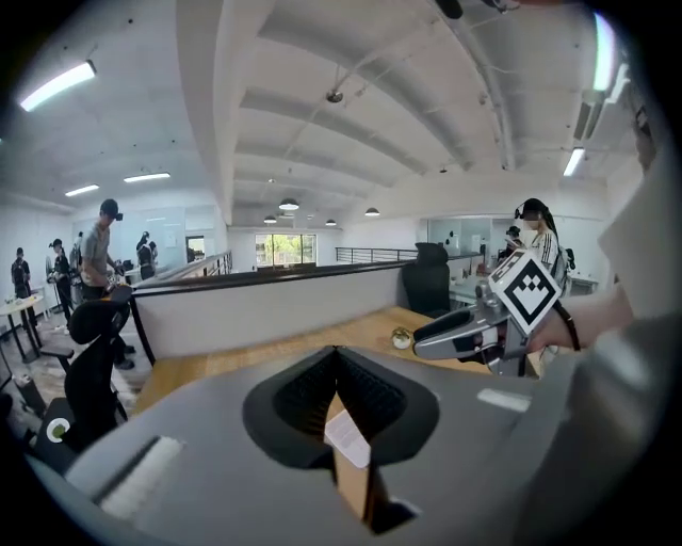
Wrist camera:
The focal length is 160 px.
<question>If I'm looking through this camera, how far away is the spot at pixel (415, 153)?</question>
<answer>371.5 centimetres</answer>
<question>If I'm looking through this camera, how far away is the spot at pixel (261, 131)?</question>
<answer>274.4 centimetres</answer>
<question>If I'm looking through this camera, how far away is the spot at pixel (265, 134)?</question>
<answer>288.3 centimetres</answer>
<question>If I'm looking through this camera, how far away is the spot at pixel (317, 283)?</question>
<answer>69.9 centimetres</answer>
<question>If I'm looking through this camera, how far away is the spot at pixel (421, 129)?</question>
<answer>267.3 centimetres</answer>
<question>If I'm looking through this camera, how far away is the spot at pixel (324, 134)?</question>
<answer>311.7 centimetres</answer>
